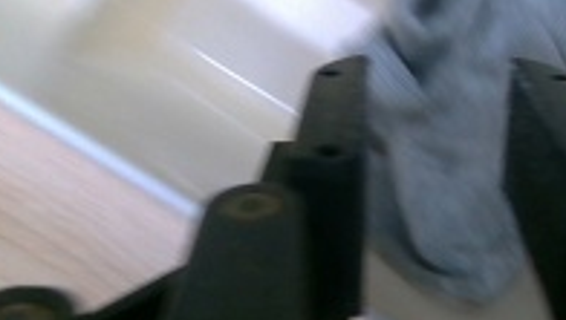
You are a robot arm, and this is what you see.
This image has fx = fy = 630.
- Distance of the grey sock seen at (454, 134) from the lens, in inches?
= 4.7
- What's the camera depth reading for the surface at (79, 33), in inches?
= 6.5
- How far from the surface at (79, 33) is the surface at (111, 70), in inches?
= 0.7
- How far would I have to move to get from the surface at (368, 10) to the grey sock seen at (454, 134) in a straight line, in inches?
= 2.7
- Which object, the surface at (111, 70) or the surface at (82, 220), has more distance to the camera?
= surface at (82, 220)
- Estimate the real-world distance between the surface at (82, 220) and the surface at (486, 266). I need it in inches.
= 5.4
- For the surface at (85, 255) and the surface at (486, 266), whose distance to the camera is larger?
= surface at (85, 255)
